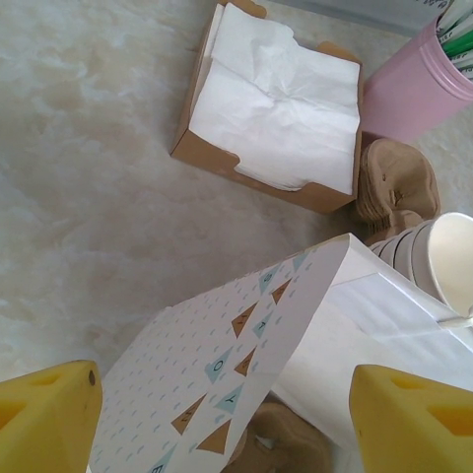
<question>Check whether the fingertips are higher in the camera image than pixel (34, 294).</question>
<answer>nope</answer>
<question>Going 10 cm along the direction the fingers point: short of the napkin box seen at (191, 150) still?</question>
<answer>yep</answer>
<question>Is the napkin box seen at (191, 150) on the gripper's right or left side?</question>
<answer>left</answer>
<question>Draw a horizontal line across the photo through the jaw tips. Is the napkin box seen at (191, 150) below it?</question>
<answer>nope</answer>
